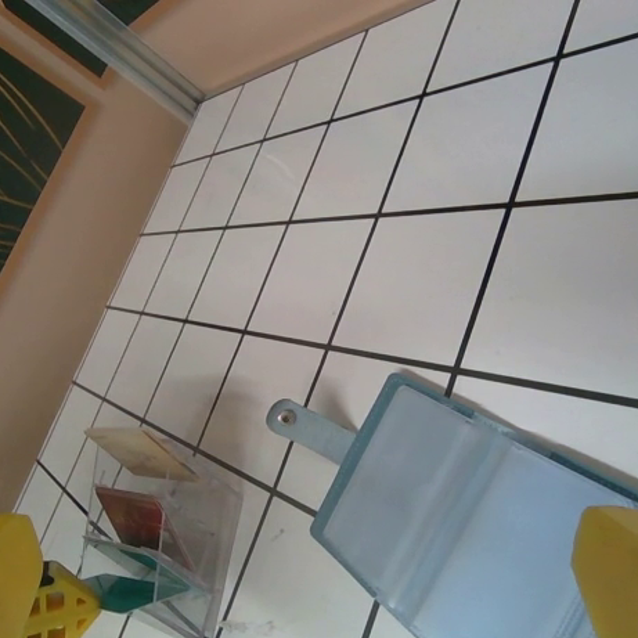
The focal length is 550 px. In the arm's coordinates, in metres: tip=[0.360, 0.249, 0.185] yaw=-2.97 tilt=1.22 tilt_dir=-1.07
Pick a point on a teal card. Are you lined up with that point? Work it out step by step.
Teal card: at (129, 588)
Spot straight below the gripper: (627, 636)
Gap right in the picture ≈ -0.252 m
Gap up in the picture ≈ 0.045 m
Picture right, in the arm's axes = (cos(yaw), sin(yaw)) = (cos(-2.97), sin(-2.97)) = (-0.985, -0.171)
Picture up, in the arm's axes = (-sin(yaw), cos(yaw)) = (0.171, -0.985)
Move = gap right × picture right + gap up × picture up = -0.252 × (-0.985, -0.171) + 0.045 × (0.171, -0.985) = (0.256, -0.001) m
Target = tip + move = (0.360, 0.249) + (0.256, -0.001) = (0.616, 0.248) m
Length of the move = √(0.256² + (-0.001)²) = 0.256 m
Lined up (within 0.02 m)? 0.256 ≥ 0.02, so no
